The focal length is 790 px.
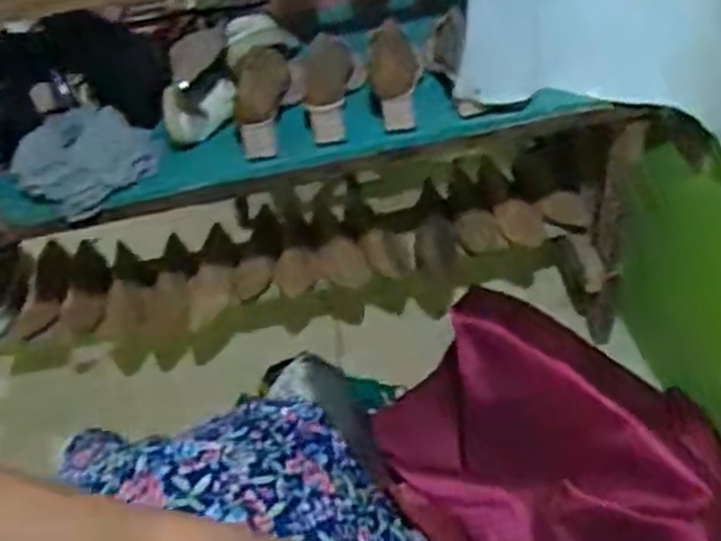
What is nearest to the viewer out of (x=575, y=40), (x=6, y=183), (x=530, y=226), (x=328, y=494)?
(x=328, y=494)

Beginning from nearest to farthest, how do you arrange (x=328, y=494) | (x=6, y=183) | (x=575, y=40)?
1. (x=328, y=494)
2. (x=6, y=183)
3. (x=575, y=40)

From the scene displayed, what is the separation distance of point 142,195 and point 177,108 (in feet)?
0.478

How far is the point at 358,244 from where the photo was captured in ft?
5.133

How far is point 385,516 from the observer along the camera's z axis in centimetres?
84.5

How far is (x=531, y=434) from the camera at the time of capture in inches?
47.82

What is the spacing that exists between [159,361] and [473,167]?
2.723 feet

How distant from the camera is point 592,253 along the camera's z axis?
1.463m

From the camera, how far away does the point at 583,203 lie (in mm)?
1431

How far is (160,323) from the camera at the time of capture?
1.646 meters

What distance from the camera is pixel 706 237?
1.293m

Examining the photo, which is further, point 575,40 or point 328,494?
point 575,40

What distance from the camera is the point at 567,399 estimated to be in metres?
1.208

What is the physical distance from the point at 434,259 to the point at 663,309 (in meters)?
0.446

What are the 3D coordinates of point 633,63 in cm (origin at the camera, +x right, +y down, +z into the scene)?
(62.3, -47.2, 180.1)

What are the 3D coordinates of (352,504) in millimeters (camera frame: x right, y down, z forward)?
(-9, 244, 820)

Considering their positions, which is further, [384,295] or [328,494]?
[384,295]

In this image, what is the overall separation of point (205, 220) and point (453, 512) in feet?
2.618

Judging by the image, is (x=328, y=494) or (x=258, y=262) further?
(x=258, y=262)

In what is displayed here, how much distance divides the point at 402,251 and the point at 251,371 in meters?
0.490

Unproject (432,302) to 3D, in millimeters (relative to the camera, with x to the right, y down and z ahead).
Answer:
(154, 68, 1690)

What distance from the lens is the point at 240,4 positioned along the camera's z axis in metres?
1.236

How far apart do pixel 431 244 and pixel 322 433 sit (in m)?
0.745
